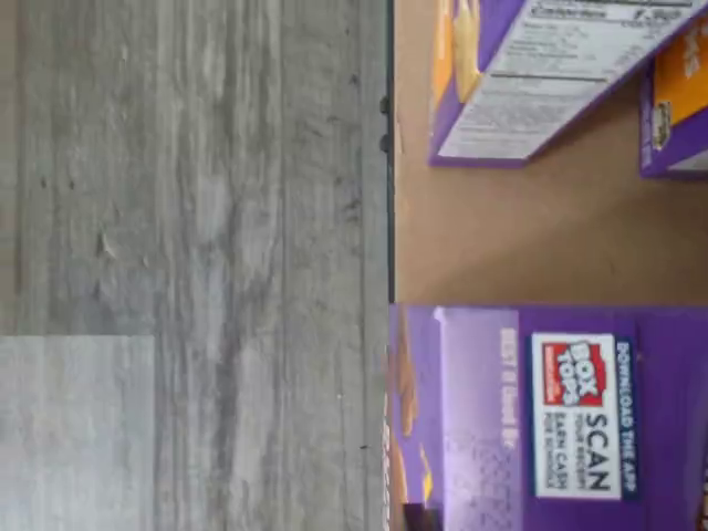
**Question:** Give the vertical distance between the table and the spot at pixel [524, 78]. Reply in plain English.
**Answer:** Measured up from the table, the spot at pixel [524, 78] is at 127mm.

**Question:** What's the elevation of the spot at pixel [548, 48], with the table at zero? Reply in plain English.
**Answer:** The spot at pixel [548, 48] is 151mm above the table.

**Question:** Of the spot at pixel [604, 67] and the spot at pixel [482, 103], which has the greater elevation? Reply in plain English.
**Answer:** The one that's higher is the spot at pixel [604, 67].

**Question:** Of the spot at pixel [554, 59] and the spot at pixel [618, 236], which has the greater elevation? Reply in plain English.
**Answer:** Of the spot at pixel [554, 59] and the spot at pixel [618, 236], the spot at pixel [554, 59] is higher.

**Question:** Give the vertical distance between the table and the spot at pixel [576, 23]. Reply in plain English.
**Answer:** Measured up from the table, the spot at pixel [576, 23] is at 167mm.

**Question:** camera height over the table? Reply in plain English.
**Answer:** The lens's height over the table is 335mm.

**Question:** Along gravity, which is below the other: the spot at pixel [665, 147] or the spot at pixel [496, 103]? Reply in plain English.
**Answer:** Of the spot at pixel [665, 147] and the spot at pixel [496, 103], the spot at pixel [665, 147] is lower.

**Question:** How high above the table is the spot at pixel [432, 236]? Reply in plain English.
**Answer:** The spot at pixel [432, 236] is 0mm above the table.

